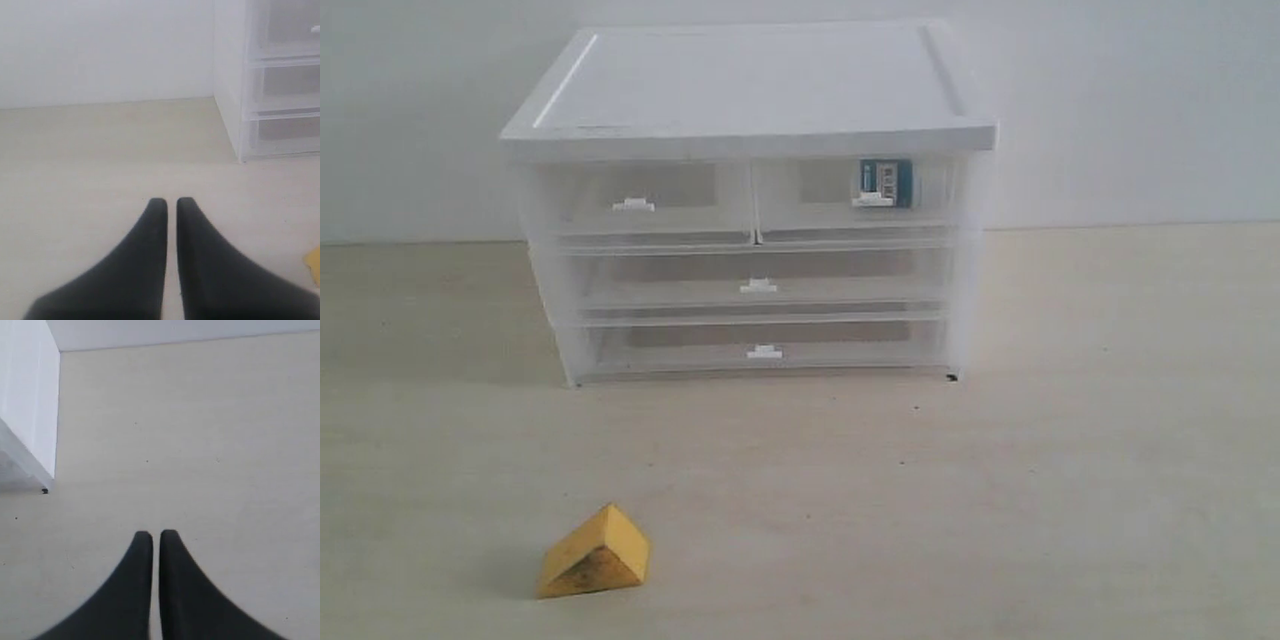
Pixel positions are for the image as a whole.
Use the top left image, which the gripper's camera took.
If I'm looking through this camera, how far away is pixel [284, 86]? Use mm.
418 mm

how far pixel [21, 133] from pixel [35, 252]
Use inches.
12.1 in

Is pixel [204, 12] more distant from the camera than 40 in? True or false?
false

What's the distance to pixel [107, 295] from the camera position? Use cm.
5.8 cm

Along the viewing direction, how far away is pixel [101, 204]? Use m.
0.425 m

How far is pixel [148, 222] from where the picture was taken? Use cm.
9.5 cm

